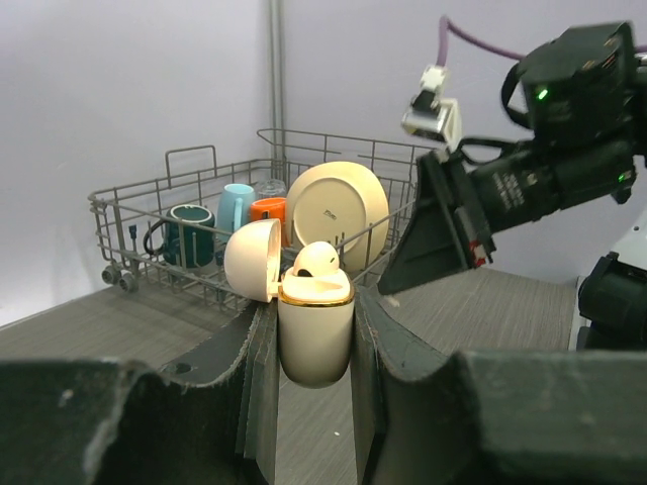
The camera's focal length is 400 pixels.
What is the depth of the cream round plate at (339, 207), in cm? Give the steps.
Real span ≈ 19.3 cm
Opposite edges: (290, 187), (387, 234)
Apparent span = √((387 − 290)² + (234 − 187)²) = 108 px
Depth = focal length × real span / apparent span = 400 × 19.3 / 108 = 71.5 cm
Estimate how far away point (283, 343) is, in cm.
11.9
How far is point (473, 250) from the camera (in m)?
0.301
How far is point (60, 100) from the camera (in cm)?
59.7
